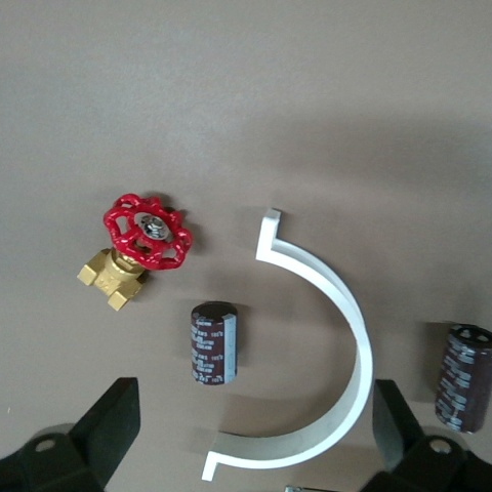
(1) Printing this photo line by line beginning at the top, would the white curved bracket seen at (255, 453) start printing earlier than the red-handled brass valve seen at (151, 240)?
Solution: no
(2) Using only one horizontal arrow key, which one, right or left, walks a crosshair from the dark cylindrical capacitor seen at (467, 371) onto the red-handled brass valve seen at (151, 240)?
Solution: left
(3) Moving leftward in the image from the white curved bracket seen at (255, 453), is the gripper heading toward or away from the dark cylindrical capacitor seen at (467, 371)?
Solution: away from
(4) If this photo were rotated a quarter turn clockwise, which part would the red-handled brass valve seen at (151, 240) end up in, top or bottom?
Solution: top
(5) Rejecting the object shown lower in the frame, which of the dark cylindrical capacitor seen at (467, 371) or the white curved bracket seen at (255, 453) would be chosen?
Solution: the dark cylindrical capacitor
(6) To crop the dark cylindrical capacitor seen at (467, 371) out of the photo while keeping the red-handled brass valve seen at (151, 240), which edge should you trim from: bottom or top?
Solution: bottom
